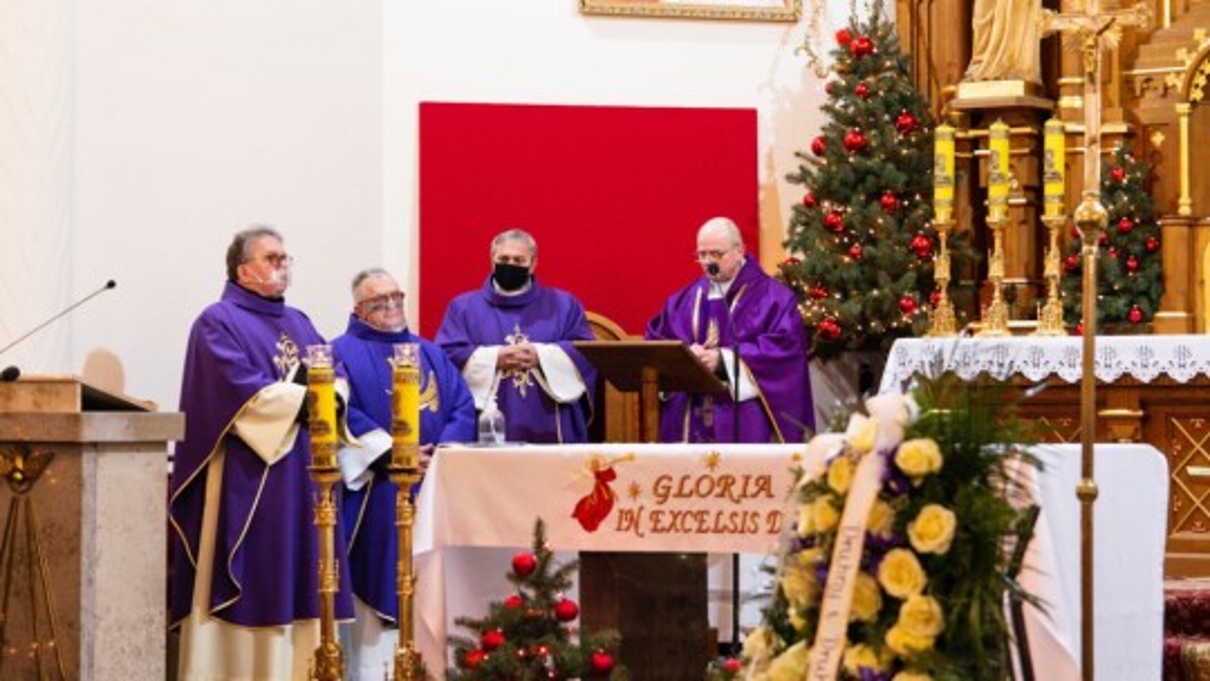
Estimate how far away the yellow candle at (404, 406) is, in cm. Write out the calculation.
Edge pixels: (406, 343), (406, 470)
True size ≈ 33.7 cm
Size in the image = 470 - 343 = 127 px
Focal length ≈ 2180 px
Distance = focal length × true size / size in the image = 2180 × 33.7 / 127 = 578.5 cm
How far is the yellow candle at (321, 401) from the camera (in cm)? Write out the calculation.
Edge pixels: (321, 346), (324, 472)
True size ≈ 33.5 cm
Size in the image = √((324 - 321)² + (472 - 346)²) = 126 px
Distance = focal length × true size / size in the image = 2180 × 33.5 / 126 = 579.6 cm
